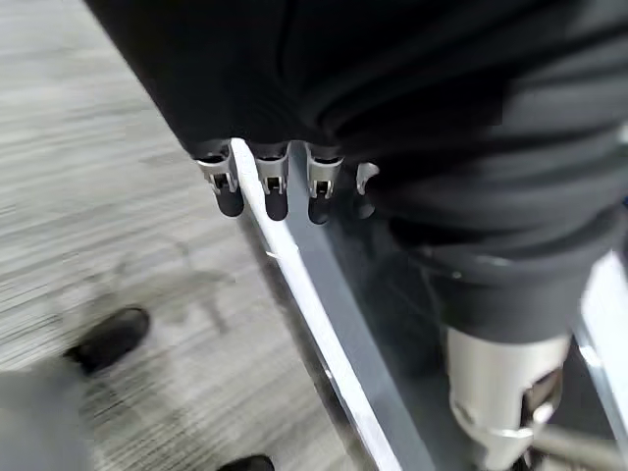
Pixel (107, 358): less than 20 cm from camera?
No
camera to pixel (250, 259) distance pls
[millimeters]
The depth is 672 mm.
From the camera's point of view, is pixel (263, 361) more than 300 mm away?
Yes
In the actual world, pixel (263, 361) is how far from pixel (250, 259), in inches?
Close to 8.7 in.
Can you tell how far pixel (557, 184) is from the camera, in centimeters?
It's roughly 5.1 cm from the lens.
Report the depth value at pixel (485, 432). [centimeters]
Looks like 7.1 cm.
